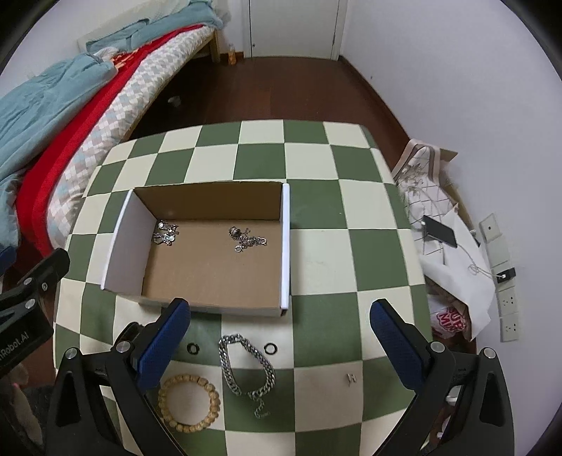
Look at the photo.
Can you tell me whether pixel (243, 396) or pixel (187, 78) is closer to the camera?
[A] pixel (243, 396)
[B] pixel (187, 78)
[A] pixel (243, 396)
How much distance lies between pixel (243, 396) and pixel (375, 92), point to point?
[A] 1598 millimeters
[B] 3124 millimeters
[A] 1598 millimeters
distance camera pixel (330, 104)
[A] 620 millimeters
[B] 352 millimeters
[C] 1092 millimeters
[C] 1092 millimeters
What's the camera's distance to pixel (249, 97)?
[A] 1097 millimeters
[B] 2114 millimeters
[A] 1097 millimeters
